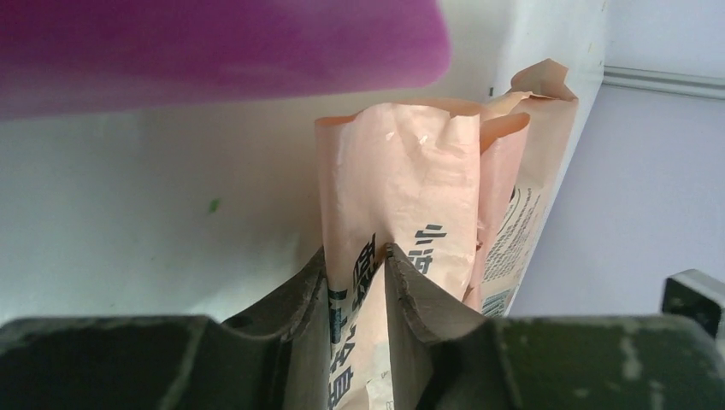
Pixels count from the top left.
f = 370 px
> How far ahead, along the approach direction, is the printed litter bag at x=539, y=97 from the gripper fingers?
about 7.8 cm
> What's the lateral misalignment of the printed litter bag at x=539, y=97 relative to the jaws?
right 9.1 cm
